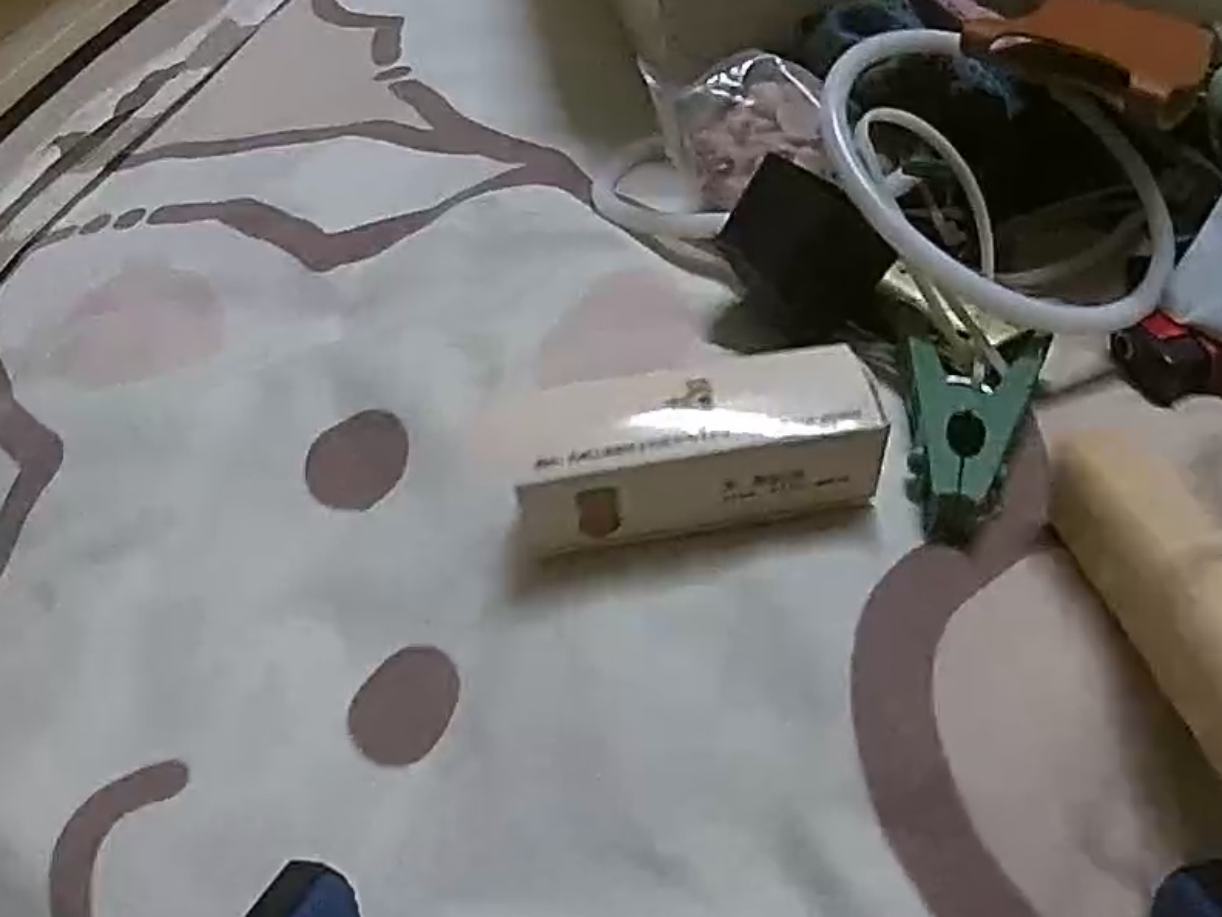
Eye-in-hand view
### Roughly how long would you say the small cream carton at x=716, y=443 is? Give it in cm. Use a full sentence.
Physically, the small cream carton at x=716, y=443 is about 5.3 cm in length.

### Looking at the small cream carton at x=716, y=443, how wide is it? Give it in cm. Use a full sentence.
The real width of the small cream carton at x=716, y=443 is roughly 2.4 cm.

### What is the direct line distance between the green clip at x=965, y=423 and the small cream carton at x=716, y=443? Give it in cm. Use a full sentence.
Between the green clip at x=965, y=423 and the small cream carton at x=716, y=443, the distance is 4.8 cm.

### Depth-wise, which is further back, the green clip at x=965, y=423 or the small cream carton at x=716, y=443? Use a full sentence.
Comparing how far the green clip at x=965, y=423 and the small cream carton at x=716, y=443 are from the camera, the farther is the green clip.

